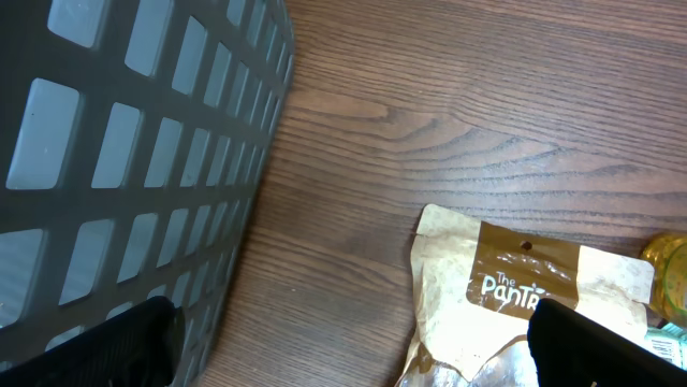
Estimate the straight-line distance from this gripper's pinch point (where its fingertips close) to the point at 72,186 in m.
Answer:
0.09

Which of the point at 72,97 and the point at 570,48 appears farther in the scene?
the point at 570,48

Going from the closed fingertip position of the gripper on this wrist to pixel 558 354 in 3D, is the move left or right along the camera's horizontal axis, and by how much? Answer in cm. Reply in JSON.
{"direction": "right", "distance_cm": 5.1}

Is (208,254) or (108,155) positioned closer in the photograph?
(108,155)

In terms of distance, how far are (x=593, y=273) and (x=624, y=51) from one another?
0.16m

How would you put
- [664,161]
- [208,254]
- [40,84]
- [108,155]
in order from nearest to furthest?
[40,84] < [108,155] < [208,254] < [664,161]

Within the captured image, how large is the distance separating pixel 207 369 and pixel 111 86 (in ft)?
0.91

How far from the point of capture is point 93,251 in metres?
0.11

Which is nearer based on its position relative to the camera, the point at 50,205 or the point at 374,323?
the point at 50,205

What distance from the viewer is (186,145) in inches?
5.95

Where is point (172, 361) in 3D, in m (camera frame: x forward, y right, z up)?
(0.092, -0.046, -0.045)

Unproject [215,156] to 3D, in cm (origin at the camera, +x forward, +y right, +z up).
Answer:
(18.4, -6.9, 2.0)

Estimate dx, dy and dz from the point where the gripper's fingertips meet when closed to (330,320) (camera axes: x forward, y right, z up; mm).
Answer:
(190, -11, -70)

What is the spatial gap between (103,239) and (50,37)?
6.5 centimetres

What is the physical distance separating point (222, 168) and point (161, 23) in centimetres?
9.7

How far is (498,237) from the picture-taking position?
0.25 meters

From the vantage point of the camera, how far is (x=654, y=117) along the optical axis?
249mm

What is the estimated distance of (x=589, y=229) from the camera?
0.26 metres

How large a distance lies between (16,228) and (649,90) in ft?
1.16

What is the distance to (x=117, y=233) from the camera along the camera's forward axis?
12.3 cm

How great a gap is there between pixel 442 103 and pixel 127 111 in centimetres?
22.2

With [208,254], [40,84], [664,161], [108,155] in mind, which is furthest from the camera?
[664,161]

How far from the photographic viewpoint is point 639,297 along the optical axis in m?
0.23

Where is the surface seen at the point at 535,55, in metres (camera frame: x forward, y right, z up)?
(0.261, 0.143, 0.105)

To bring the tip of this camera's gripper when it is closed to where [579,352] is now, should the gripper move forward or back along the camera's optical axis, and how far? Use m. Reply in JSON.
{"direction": "back", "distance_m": 0.021}

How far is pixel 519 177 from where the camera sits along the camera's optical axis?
0.26m

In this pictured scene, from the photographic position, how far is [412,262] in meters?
0.26
